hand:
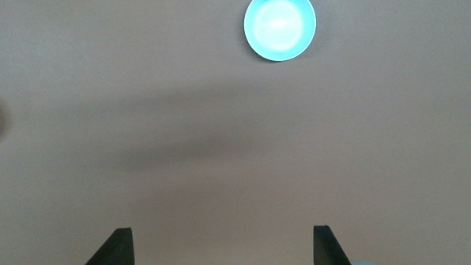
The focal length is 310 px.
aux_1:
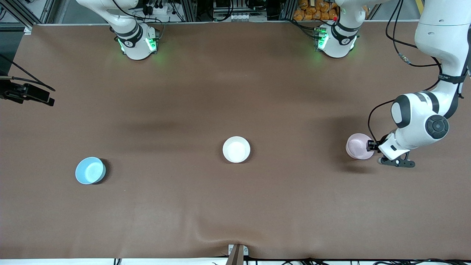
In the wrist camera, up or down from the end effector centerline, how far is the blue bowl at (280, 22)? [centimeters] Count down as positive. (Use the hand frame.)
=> -18.6
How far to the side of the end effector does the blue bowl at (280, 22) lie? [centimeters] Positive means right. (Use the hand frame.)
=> 7.8
